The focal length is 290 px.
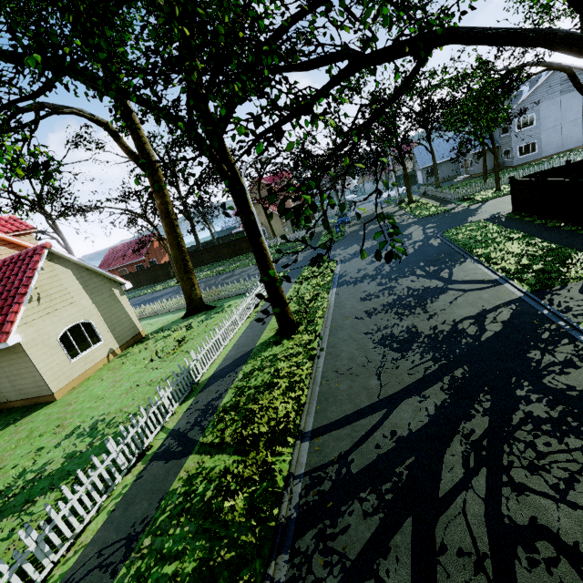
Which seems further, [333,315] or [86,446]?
[333,315]

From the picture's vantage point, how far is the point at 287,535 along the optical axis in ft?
16.5

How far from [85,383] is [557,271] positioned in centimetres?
1999

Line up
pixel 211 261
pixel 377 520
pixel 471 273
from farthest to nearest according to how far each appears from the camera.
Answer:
1. pixel 211 261
2. pixel 471 273
3. pixel 377 520

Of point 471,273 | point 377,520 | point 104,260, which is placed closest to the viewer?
point 377,520

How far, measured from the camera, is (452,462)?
5.30 metres

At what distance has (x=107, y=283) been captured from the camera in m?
16.7

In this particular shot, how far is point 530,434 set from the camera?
210 inches

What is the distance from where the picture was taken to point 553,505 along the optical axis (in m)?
4.27

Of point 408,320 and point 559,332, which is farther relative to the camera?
point 408,320

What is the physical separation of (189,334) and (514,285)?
14.7 meters

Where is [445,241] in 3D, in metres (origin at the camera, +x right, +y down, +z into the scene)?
(9.47, -3.04, 17.88)

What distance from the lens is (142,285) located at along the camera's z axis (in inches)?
1665

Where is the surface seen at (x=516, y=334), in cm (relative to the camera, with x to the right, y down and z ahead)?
(615, 119, 799)

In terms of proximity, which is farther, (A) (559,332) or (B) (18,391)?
(B) (18,391)

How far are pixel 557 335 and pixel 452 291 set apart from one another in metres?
4.25

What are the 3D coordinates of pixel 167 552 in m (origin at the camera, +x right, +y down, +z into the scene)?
(-2.26, 4.74, 5.29)

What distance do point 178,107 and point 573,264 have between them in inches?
534

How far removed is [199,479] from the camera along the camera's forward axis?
260 inches

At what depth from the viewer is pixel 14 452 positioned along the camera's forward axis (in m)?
10.0

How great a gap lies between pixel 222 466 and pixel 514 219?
20533 mm

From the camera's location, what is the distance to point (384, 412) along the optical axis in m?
6.88

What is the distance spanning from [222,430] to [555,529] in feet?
21.9
